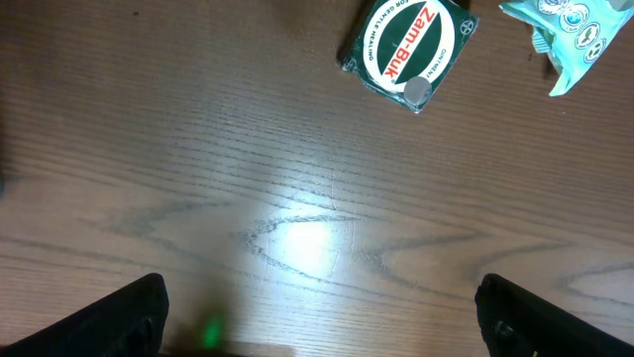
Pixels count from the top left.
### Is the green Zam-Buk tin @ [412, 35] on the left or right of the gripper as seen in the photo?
right

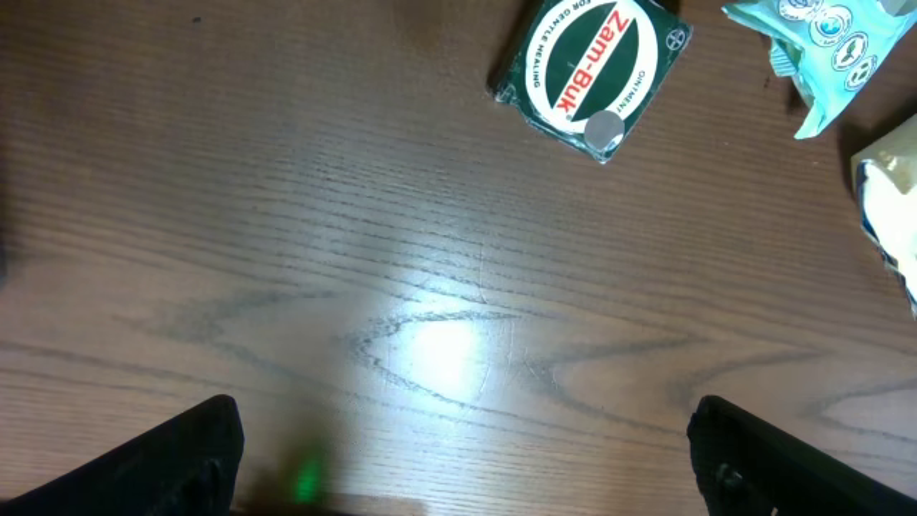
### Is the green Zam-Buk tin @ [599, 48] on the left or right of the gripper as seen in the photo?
right

